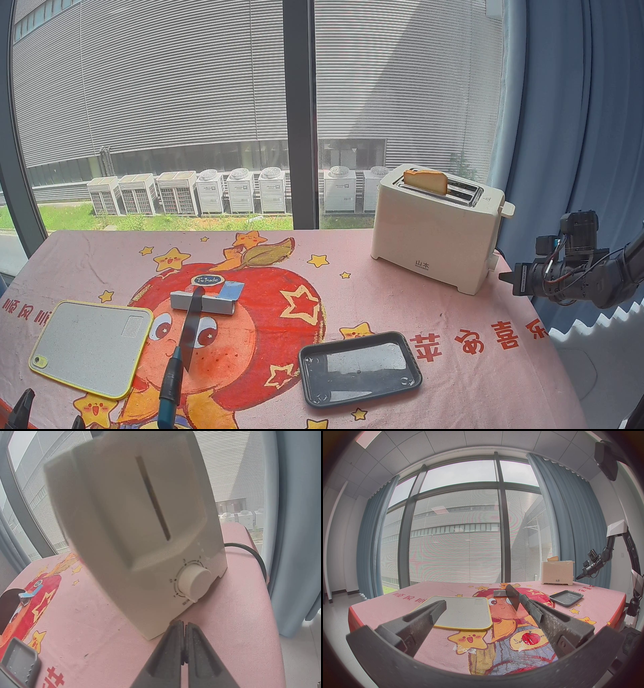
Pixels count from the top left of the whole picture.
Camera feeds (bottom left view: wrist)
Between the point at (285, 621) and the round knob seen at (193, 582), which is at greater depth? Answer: point at (285, 621)
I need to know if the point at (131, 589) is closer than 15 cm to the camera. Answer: yes
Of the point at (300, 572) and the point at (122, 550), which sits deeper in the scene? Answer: point at (300, 572)
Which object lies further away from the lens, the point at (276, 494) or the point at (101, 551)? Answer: point at (276, 494)
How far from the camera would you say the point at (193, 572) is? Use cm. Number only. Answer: 10.6
